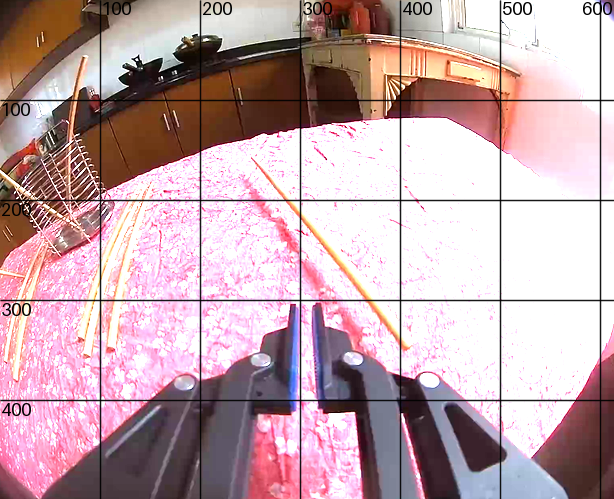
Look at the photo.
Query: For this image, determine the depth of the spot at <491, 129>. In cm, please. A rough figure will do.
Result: The depth is 85 centimeters.
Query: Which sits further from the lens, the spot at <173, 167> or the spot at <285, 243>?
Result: The spot at <173, 167>.
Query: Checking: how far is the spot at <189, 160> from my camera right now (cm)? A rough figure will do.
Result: The depth is 35 centimeters.
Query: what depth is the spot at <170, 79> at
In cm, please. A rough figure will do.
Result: It's about 98 centimeters away.
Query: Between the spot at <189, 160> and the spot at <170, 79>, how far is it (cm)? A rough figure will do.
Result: Estimated: 117 centimeters.
